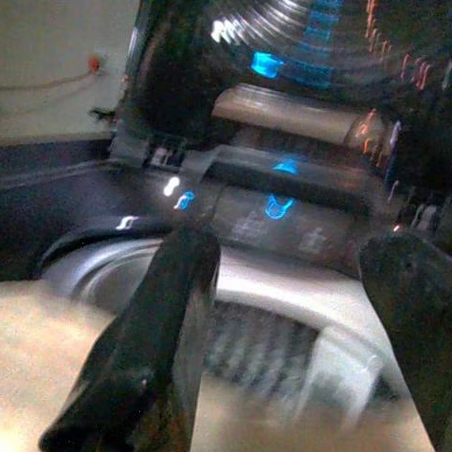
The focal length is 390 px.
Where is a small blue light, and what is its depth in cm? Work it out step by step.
Position in the image: (266, 63)
Edge pixels: (253, 57), (278, 70)
Apparent size = √((278 - 253)² + (70 - 57)²) = 28 px
Real size ≈ 3.8 cm
Distance from the camera = focal length × real size / apparent size = 390 × 3.8 / 28 = 52.9 cm
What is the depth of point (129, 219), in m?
0.518
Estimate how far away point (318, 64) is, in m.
0.501
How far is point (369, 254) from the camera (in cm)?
9.9
